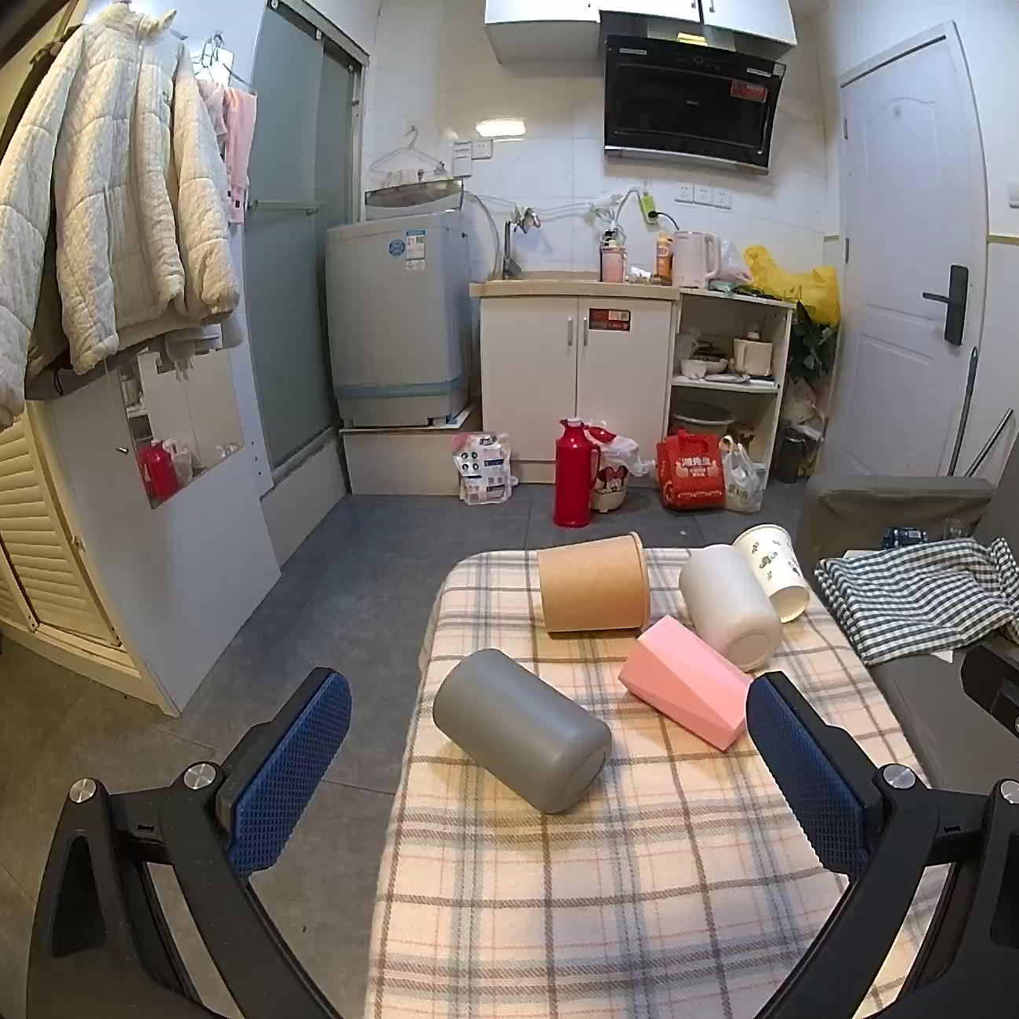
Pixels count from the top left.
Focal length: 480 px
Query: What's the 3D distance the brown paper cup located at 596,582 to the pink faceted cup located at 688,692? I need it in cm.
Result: approx. 12.2 centimetres
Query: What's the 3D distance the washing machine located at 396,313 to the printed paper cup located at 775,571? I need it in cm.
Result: approx. 156.8 centimetres
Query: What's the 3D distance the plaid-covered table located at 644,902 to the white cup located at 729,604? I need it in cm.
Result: approx. 24.1 centimetres
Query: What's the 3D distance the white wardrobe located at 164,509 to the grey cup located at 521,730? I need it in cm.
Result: approx. 103.6 centimetres
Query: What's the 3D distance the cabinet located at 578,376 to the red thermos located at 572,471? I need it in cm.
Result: approx. 41.4 centimetres
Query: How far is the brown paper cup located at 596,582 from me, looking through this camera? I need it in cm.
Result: approx. 39.3 centimetres
